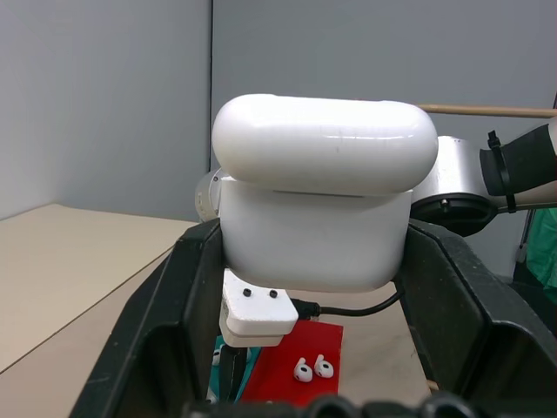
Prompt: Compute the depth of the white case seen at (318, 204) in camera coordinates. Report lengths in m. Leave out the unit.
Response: 0.085

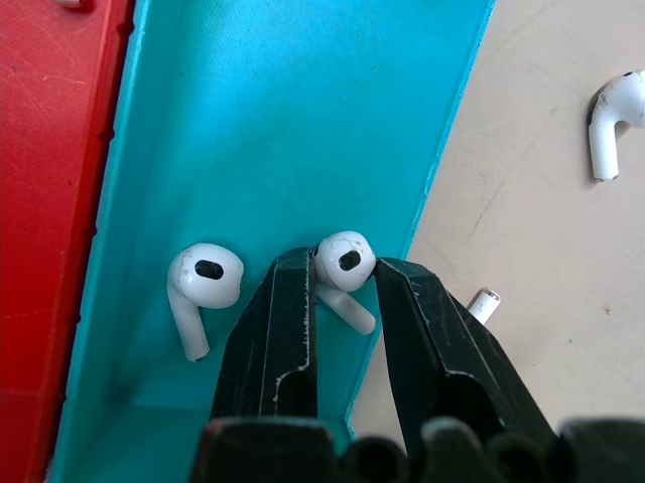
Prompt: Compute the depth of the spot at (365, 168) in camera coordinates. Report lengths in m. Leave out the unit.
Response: 0.104

